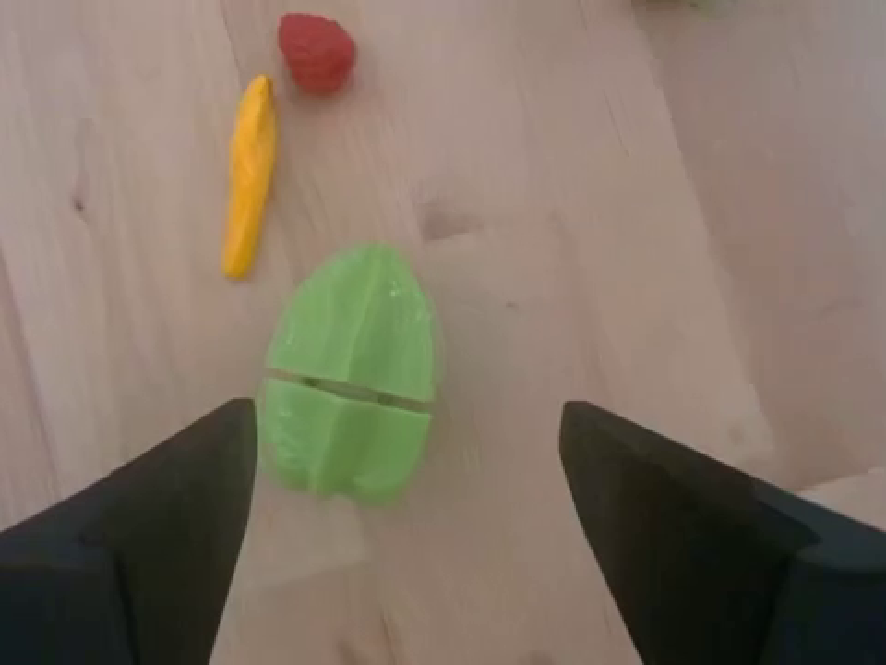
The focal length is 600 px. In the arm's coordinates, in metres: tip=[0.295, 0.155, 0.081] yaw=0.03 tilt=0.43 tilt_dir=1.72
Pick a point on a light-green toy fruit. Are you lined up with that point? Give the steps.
Light-green toy fruit: at (347, 396)
Spot straight below the gripper: (414, 409)
Gap right in the picture ≈ -0.018 m
Gap up in the picture ≈ 0.004 m
Picture right, in the arm's axes = (cos(yaw), sin(yaw)) = (cos(0.03), sin(0.03)) = (1.000, 0.030)
Picture up, in the arm's axes = (-sin(yaw), cos(yaw)) = (-0.030, 1.000)
Move = gap right * picture right + gap up * picture up = -0.018 * (1.000, 0.030) + 0.004 * (-0.030, 1.000) = (-0.018, 0.003) m
New position = tip + move = (0.295, 0.155) + (-0.018, 0.003) = (0.277, 0.158) m
Distance to move = sqrt((-0.018)^2 + 0.003^2) = 0.018 m
Lined up (within 0.02 m)? 0.018 < 0.02, so yes
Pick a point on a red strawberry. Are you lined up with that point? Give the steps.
Red strawberry: at (318, 47)
Spot straight below the gripper: (414, 409)
Gap right in the picture ≈ -0.030 m
Gap up in the picture ≈ 0.114 m
Picture right, in the arm's axes = (cos(yaw), sin(yaw)) = (cos(0.03), sin(0.03)) = (1.000, 0.030)
Picture up, in the arm's axes = (-sin(yaw), cos(yaw)) = (-0.030, 1.000)
Move = gap right * picture right + gap up * picture up = -0.030 * (1.000, 0.030) + 0.114 * (-0.030, 1.000) = (-0.033, 0.113) m
New position = tip + move = (0.295, 0.155) + (-0.033, 0.113) = (0.262, 0.268) m
Distance to move = sqrt((-0.033)^2 + 0.113^2) = 0.118 m
Lined up (within 0.02 m)? 0.118 >= 0.02, so no
